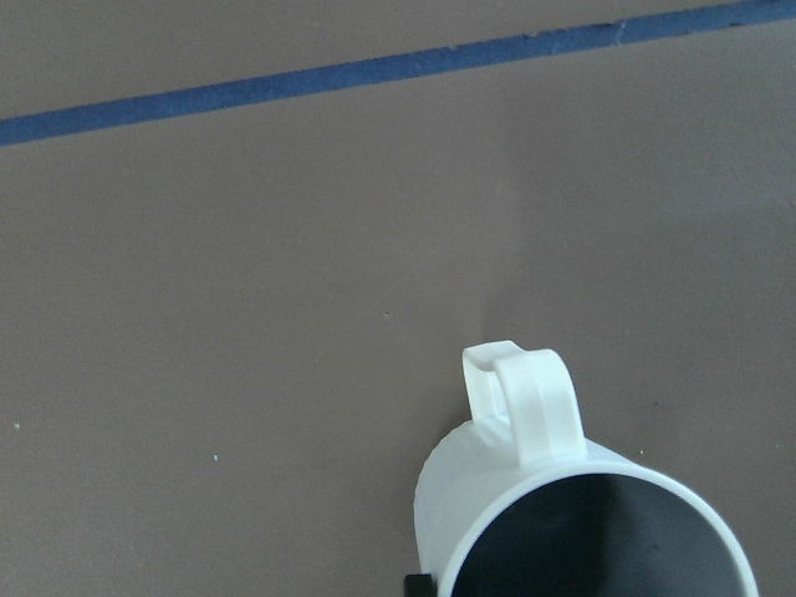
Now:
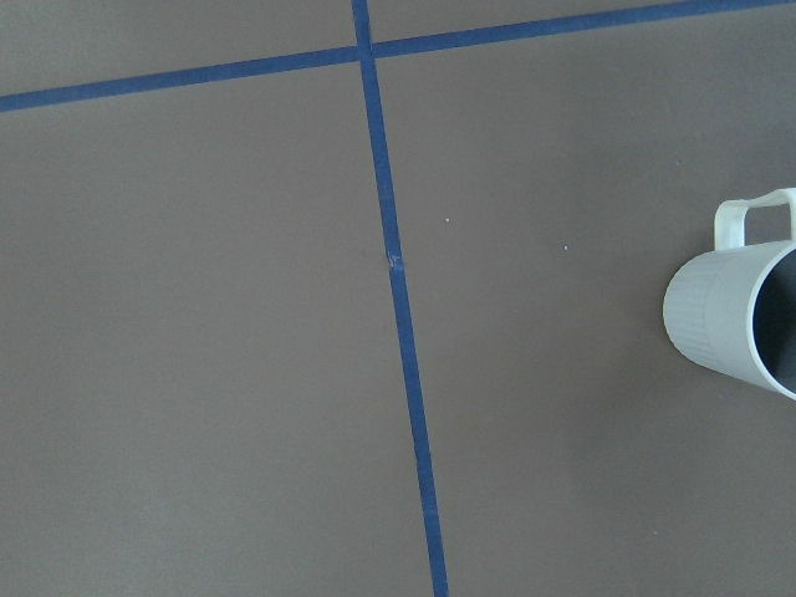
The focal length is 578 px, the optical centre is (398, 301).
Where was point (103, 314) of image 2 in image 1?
out of view
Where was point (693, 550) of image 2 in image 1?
out of view
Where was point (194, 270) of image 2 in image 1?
out of view
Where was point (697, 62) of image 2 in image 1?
[414, 155]
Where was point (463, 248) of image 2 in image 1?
[52, 469]
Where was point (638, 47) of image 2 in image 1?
[317, 135]
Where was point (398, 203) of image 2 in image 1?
out of view
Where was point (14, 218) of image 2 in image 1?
out of view
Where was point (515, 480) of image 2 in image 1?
out of view
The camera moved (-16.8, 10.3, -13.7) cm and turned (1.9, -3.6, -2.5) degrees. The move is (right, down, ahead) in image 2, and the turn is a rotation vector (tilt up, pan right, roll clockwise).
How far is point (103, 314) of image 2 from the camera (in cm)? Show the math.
Match in image 1: out of view, so can't triangulate
Estimated depth ≈ 37.2 cm
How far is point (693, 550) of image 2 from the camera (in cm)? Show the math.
Match in image 1: out of view, so can't triangulate
Estimated depth ≈ 38.3 cm
